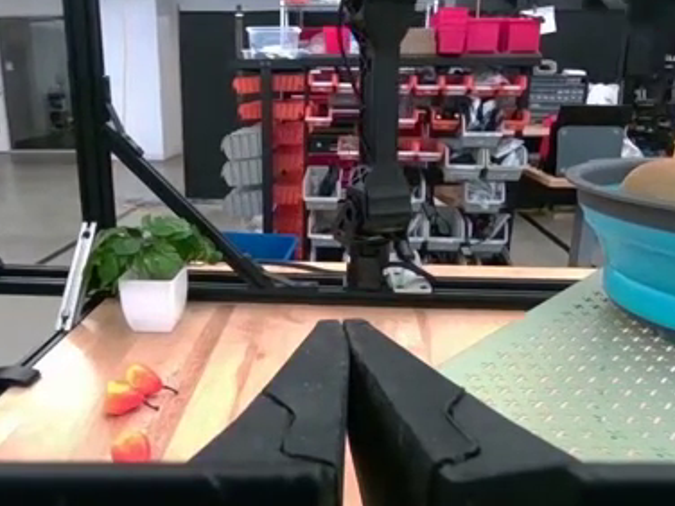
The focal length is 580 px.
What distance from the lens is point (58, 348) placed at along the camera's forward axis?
0.624 meters

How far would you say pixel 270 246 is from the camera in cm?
268.1

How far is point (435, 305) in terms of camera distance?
2.549 feet

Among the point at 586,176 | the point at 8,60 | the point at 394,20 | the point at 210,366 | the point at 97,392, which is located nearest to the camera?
the point at 586,176

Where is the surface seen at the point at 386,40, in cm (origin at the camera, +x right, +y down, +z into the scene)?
(5.6, -25.2, 68.8)

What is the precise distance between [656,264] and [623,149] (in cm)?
223.9

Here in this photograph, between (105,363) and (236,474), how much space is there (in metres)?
0.622

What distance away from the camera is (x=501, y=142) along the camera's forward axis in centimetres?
232.6

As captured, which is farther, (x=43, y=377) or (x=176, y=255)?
(x=176, y=255)

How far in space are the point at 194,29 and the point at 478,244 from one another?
2.983 m

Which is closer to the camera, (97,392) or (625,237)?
(625,237)

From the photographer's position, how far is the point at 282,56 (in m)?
2.603

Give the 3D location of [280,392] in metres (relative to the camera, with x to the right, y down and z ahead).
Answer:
(-0.007, 0.018, 0.074)

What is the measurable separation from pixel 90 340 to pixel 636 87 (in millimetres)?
4517

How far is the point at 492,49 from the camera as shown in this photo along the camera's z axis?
2242 mm

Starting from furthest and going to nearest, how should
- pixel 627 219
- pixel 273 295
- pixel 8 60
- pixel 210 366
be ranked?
pixel 8 60
pixel 273 295
pixel 210 366
pixel 627 219

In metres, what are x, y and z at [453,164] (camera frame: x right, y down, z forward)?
(0.451, -0.355, 2.357)

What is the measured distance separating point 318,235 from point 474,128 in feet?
2.483

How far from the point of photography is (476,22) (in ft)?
7.261

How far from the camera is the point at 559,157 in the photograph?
2.295 metres

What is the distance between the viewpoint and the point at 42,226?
3321 millimetres

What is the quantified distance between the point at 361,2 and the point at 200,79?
12.974 feet
